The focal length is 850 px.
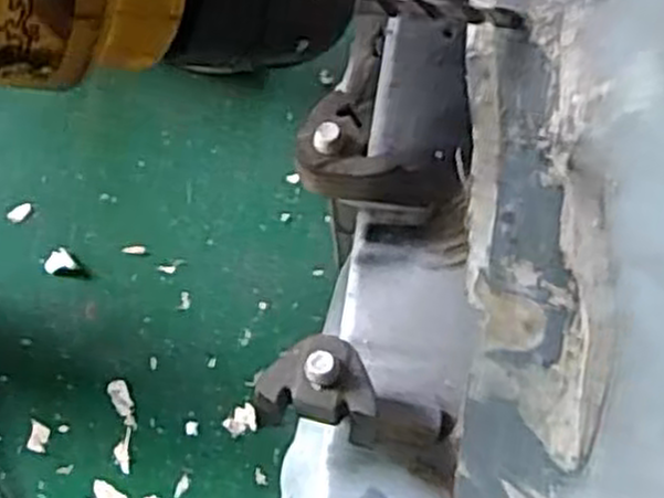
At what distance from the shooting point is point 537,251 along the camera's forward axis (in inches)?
9.28

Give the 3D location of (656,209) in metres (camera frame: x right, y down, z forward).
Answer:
(0.070, -0.009, 0.208)

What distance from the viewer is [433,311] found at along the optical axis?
455 mm

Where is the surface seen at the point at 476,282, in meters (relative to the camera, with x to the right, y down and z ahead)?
(0.036, 0.009, 0.235)

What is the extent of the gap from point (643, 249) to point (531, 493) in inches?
2.41

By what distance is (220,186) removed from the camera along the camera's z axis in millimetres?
1018

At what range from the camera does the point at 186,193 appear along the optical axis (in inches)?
39.77

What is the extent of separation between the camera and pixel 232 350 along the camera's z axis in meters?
0.95

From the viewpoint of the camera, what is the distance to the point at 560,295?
23.0 cm

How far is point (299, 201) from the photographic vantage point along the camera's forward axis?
3.356 feet

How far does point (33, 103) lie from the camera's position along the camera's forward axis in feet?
3.29

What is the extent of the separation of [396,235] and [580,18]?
0.23 meters

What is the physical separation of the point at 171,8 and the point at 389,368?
29.5 centimetres

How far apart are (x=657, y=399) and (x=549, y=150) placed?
0.08 metres

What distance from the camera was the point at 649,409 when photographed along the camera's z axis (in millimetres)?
201

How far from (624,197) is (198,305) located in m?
0.78

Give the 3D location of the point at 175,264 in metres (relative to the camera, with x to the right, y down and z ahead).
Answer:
(-0.183, 0.018, 0.976)

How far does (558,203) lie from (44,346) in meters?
0.78
